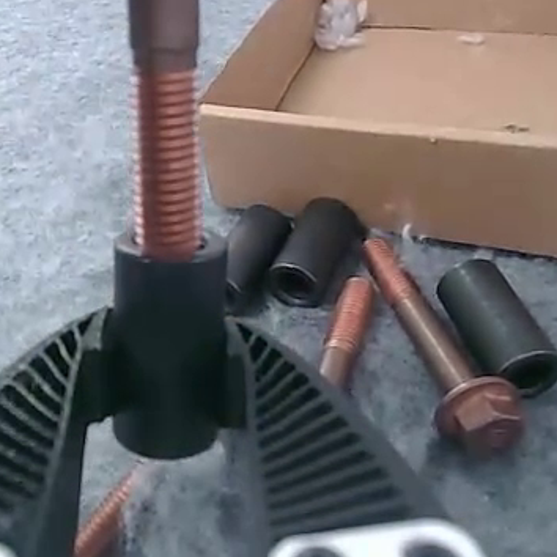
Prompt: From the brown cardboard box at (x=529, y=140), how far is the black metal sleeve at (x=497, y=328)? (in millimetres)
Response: Around 50 millimetres, point to point.

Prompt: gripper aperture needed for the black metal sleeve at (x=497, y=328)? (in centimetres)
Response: Just about 1.9 centimetres.

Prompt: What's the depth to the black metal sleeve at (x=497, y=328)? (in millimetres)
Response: About 181 millimetres from the camera.

